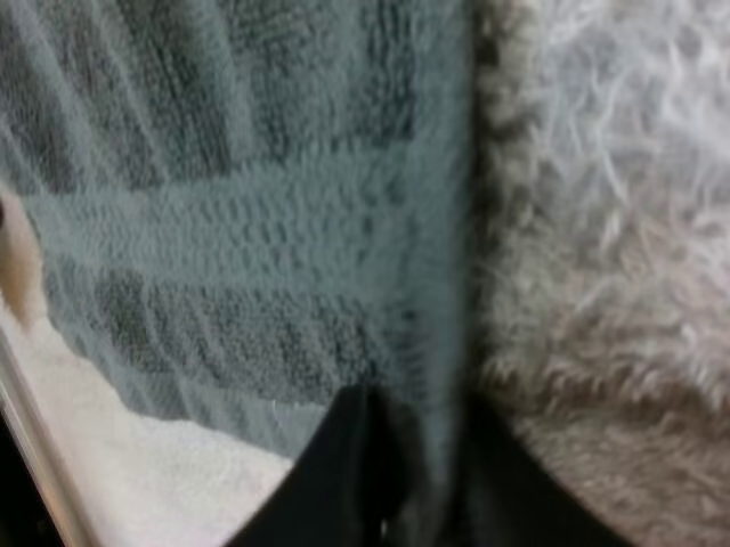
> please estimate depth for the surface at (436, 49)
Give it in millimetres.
97 millimetres
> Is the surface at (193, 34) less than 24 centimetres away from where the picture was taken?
yes
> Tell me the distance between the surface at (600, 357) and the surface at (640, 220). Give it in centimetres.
2.3 centimetres
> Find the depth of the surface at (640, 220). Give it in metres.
0.087 metres
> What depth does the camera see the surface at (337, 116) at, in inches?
4.6 inches
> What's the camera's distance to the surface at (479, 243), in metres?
0.109 metres
